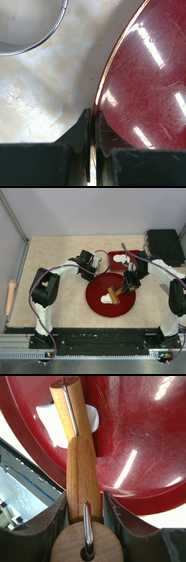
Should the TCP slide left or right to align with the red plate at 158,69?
Right.
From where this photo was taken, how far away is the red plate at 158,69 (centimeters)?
14.5 centimetres.
